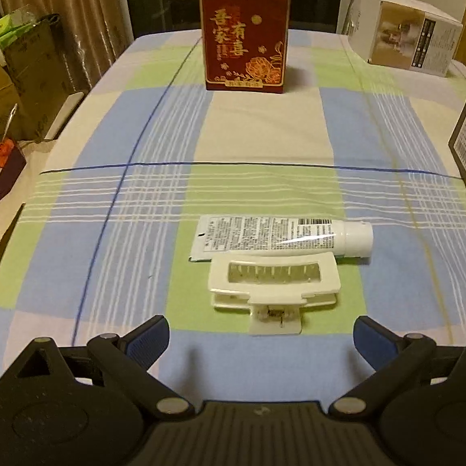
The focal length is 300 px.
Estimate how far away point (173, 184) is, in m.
0.285
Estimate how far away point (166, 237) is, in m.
0.251
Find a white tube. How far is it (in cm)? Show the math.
Pixel: (283, 239)
Edge pixels: (193, 238), (373, 234)
Apparent span = sqrt((373 - 193)^2 + (238 - 234)^2) = 180 px
Actual span: about 14.5 cm
Depth = focal length * actual span / apparent span = 300 * 14.5 / 180 = 24.2 cm
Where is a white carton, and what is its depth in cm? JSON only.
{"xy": [406, 36], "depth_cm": 40.6}
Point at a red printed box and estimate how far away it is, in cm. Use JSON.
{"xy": [246, 40], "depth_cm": 31.5}
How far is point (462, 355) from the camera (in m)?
0.075
